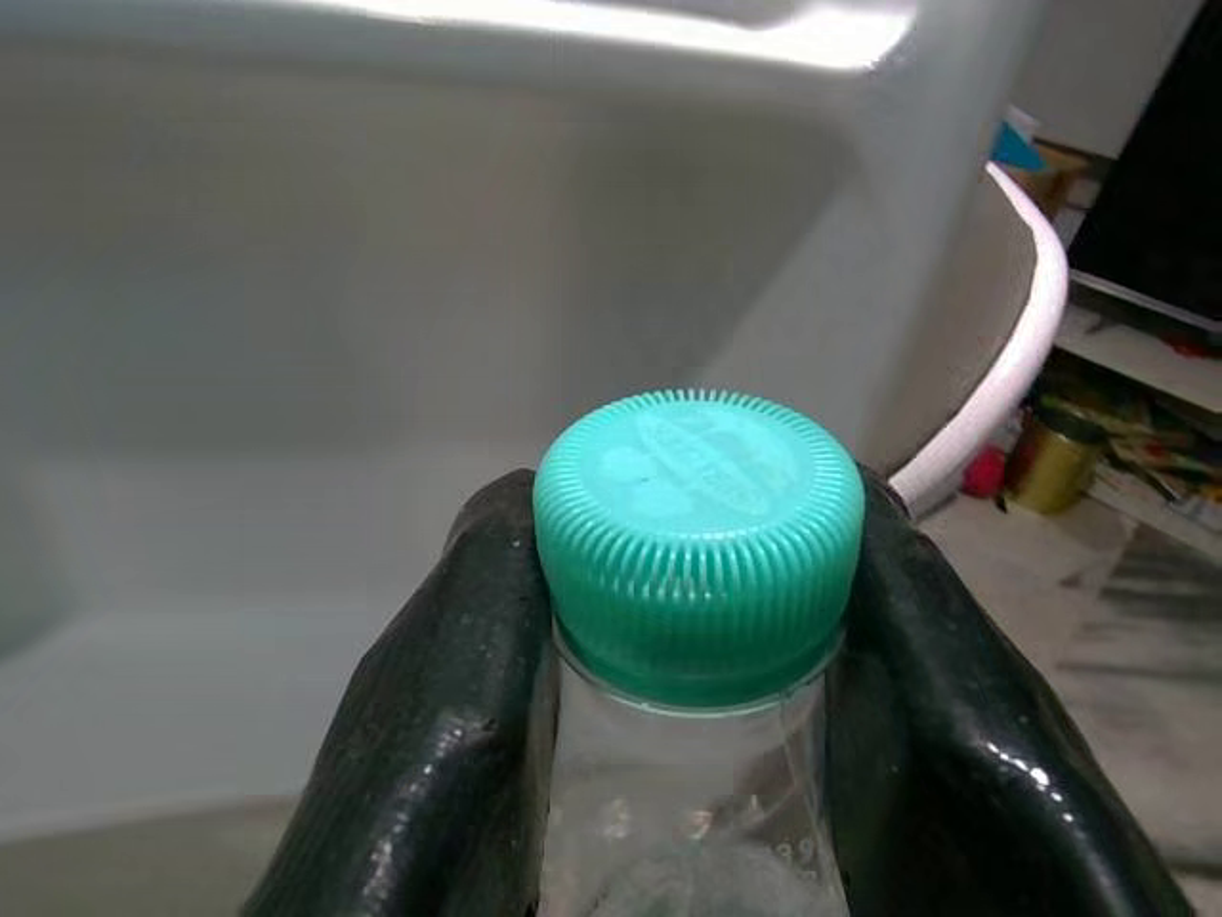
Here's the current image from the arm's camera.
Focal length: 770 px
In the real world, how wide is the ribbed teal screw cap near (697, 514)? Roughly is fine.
around 3 cm
